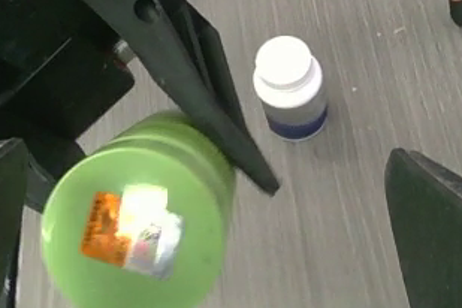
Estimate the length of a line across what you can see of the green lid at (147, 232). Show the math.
True size ≈ 4.9 cm
Opposite edges: (88, 157), (202, 300)
Apparent size = √((202 - 88)² + (300 - 157)²) = 183 px
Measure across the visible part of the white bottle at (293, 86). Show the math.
True size ≈ 4.7 cm
Opposite edges: (259, 98), (322, 77)
Apparent size = √((322 - 259)² + (98 - 77)²) = 66 px
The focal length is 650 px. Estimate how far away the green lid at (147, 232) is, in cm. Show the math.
Distance = focal length × true size / apparent size = 650 × 4.9 / 183 = 17.4 cm
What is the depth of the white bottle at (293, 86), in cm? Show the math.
Distance = focal length × true size / apparent size = 650 × 4.7 / 66 = 46.3 cm
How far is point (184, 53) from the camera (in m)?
0.222
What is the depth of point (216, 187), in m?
0.186
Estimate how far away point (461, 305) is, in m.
0.106
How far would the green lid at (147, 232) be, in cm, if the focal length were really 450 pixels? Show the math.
Distance = focal length × true size / apparent size = 450 × 4.9 / 183 = 12.0 cm
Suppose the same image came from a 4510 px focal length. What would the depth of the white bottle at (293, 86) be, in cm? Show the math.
Distance = focal length × true size / apparent size = 4510 × 4.7 / 66 = 321.2 cm
